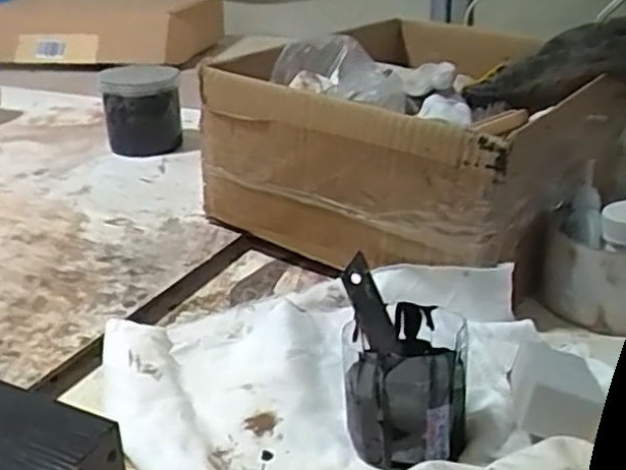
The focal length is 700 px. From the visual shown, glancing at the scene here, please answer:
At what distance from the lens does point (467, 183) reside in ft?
1.366

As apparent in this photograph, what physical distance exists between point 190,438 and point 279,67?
35.9 cm

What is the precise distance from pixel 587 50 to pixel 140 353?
0.433m

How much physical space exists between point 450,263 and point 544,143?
0.313 ft

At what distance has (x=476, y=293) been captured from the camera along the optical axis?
44.7 centimetres

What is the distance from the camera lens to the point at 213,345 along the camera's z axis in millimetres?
430

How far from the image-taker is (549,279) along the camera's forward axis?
0.457 meters

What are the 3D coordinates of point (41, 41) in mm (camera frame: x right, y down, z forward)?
(-449, -321, 1163)

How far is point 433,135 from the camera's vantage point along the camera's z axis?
1.373ft

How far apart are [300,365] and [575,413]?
0.483 feet

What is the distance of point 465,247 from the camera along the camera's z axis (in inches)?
17.00

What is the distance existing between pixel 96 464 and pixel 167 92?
510mm

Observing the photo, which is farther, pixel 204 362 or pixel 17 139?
pixel 17 139

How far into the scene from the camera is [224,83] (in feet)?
1.651

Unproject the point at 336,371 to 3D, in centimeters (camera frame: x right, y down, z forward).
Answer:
(1.3, 7.8, 39.9)

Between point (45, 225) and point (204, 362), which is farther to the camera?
point (45, 225)

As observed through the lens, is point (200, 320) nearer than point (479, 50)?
Yes

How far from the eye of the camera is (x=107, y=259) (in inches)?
20.44

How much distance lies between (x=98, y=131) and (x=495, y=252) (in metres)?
0.566

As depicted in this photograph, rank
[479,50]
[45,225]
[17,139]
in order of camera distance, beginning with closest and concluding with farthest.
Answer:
[45,225] → [479,50] → [17,139]

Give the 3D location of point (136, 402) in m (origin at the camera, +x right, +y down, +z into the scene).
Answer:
(-0.089, 0.085, 0.359)

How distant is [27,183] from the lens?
2.238ft

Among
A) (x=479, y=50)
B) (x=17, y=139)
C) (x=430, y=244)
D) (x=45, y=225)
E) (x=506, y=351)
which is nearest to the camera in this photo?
(x=506, y=351)
